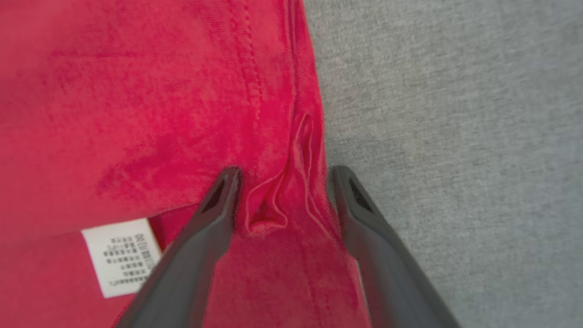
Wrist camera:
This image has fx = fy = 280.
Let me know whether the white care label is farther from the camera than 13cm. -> No
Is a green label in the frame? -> No
